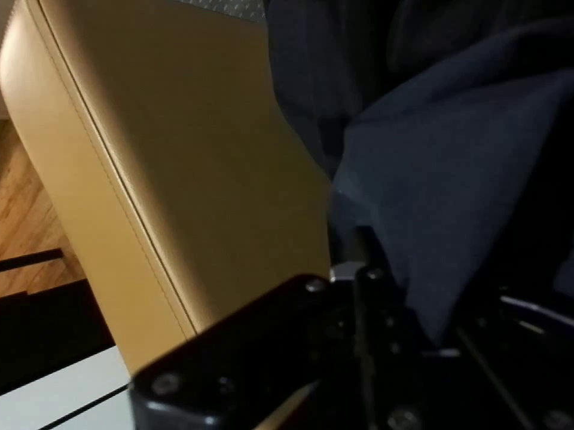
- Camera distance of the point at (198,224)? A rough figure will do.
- Seen from the camera, the point at (198,224) lies at a depth of 27 cm.
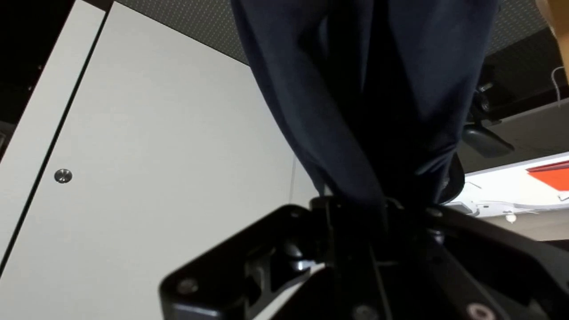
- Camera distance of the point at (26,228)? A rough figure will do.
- Seen from the camera, the point at (26,228) lies at a depth of 122 cm.
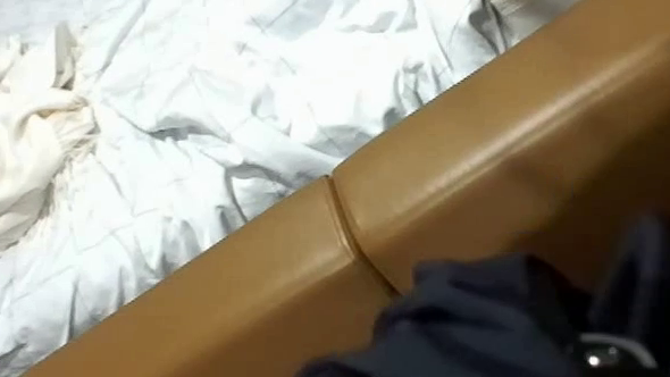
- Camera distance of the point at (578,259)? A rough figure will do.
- Seen from the camera, the point at (578,259) lies at a depth of 99 cm.
